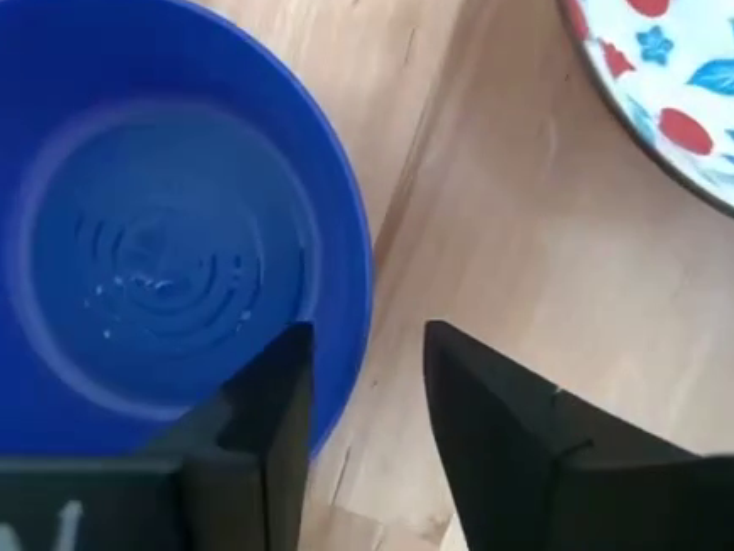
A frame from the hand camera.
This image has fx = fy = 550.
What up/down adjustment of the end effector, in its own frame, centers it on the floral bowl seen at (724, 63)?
2.1 inches up

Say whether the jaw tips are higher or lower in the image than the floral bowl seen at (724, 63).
lower

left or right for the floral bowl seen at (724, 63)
right

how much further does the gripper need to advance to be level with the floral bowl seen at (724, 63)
2.1 inches

